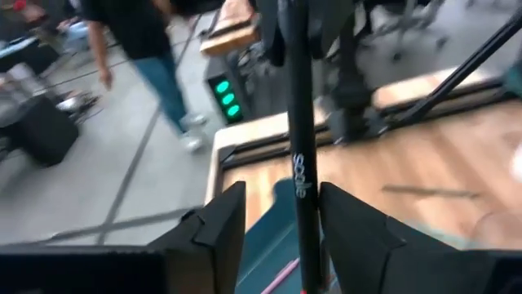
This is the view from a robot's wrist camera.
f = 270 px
**Does pointing the jaws straight at the black pen located at (301, 155) require an upward or a downward shift in the gripper camera image?**
I'd say up.

